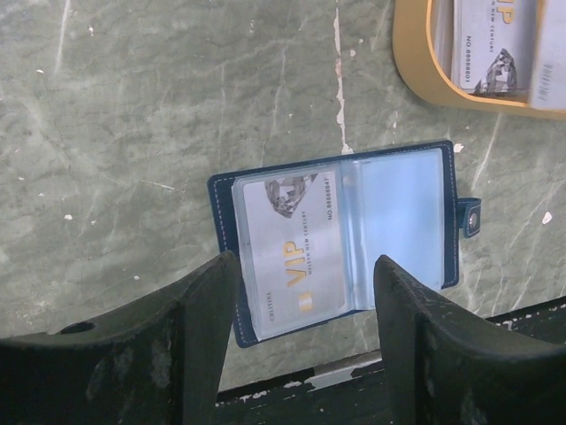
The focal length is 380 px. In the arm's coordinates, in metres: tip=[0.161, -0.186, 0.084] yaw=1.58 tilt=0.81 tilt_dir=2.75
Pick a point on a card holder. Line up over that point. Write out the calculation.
Card holder: at (312, 216)
Spot straight below the gripper: (264, 229)
Gap right in the picture ≈ 0.028 m
Gap up in the picture ≈ 0.006 m
Picture right, in the arm's axes = (cos(yaw), sin(yaw)) = (cos(1.58), sin(1.58)) = (-0.009, 1.000)
Picture up, in the arm's axes = (-sin(yaw), cos(yaw)) = (-1.000, -0.009)
Move = gap right × picture right + gap up × picture up = 0.028 × (-0.009, 1.000) + 0.006 × (-1.000, -0.009) = (-0.006, 0.028) m
New position = tip + move = (0.161, -0.186) + (-0.006, 0.028) = (0.155, -0.158) m
Distance to move = √((-0.006)² + 0.028²) = 0.029 m
Lined up to begin with (within 0.02 m)? 0.029 ≥ 0.02, so no
